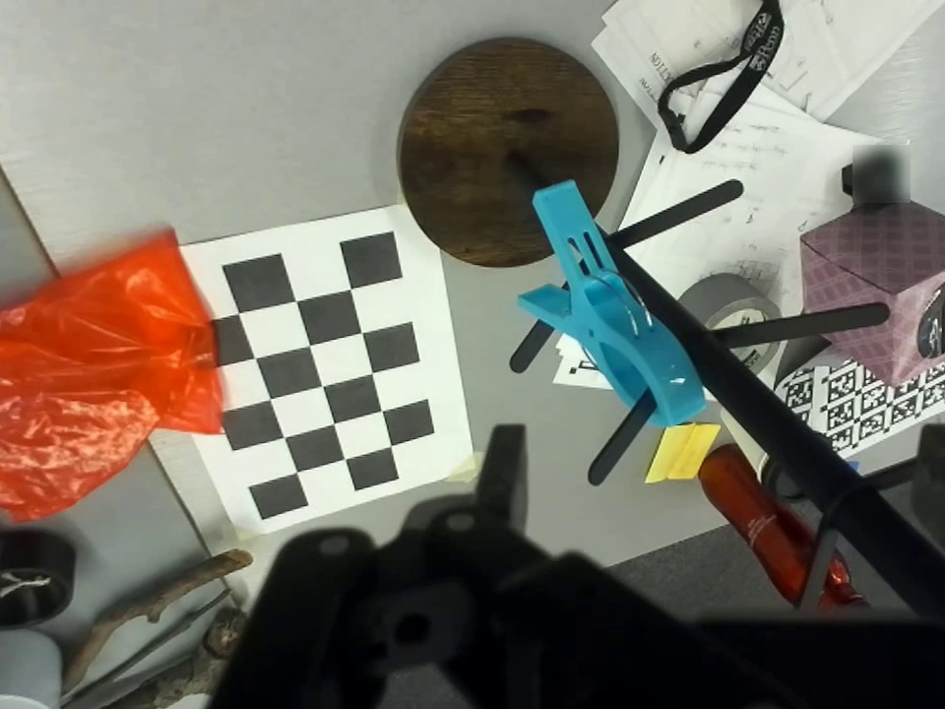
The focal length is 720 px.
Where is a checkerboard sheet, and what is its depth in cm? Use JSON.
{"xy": [329, 370], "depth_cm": 57.6}
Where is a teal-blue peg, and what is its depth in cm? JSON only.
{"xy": [615, 325], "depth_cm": 31.8}
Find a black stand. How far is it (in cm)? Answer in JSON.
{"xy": [733, 374], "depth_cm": 30.0}
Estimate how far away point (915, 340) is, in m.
0.640
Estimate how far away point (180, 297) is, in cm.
49.1
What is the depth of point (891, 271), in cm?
62.1
